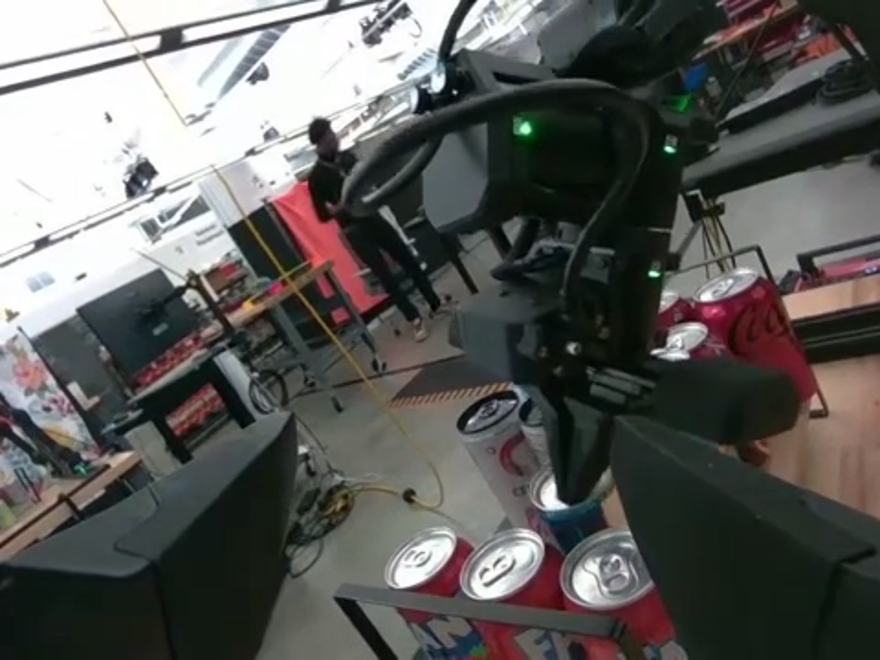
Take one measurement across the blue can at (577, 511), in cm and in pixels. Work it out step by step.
Physical span: about 3.9 cm
Opposite edges: (536, 509), (604, 513)
Span in pixels = sqrt((604 - 536)^2 + (513 - 509)^2) = 68 px
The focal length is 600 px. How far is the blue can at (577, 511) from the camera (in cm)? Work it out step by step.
Depth = focal length * physical span / span in pixels = 600 * 3.9 / 68 = 34.4 cm
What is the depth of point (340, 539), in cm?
272.8
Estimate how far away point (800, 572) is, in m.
0.062
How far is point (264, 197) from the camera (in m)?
4.941
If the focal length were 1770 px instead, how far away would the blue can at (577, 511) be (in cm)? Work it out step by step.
Depth = focal length * physical span / span in pixels = 1770 * 3.9 / 68 = 101.5 cm
